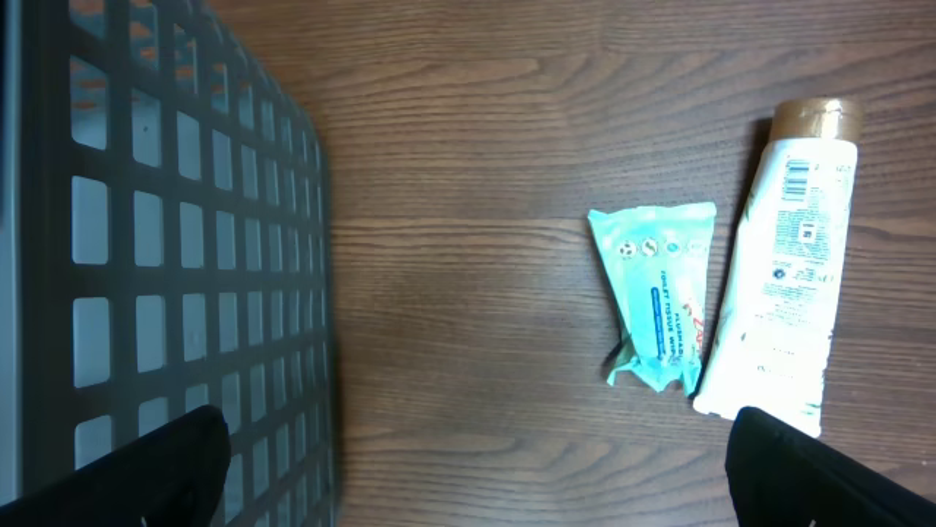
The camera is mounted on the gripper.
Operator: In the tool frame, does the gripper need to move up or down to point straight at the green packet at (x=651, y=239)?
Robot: down
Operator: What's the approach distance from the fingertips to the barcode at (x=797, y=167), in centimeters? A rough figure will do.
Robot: 22 centimeters
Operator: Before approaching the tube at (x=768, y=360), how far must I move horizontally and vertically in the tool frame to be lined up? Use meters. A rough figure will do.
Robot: right by 0.19 meters, then down by 0.12 meters
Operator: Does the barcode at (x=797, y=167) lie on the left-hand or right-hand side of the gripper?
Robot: right
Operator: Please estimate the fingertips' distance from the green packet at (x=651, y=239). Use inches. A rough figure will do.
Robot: 10 inches
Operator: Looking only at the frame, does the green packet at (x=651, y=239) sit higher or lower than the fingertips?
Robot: higher
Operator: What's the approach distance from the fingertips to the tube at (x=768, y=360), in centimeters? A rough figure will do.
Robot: 18 centimeters
